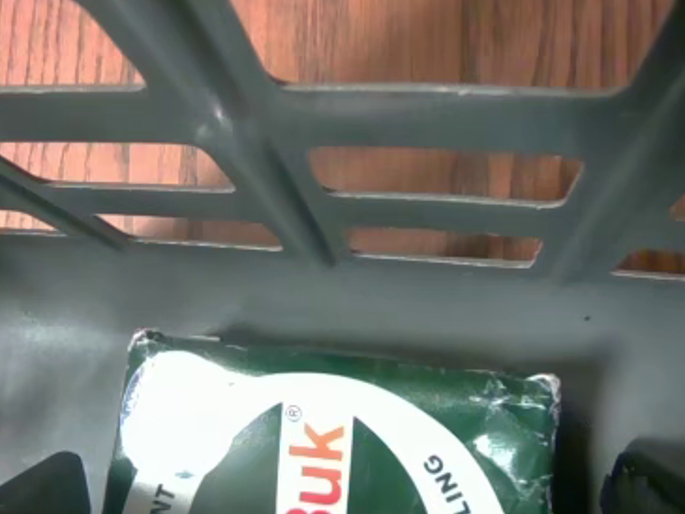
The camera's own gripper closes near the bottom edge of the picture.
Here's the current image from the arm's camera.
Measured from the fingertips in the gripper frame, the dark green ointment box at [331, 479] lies 0.1 cm left, 1.2 cm up and 1.0 cm back.
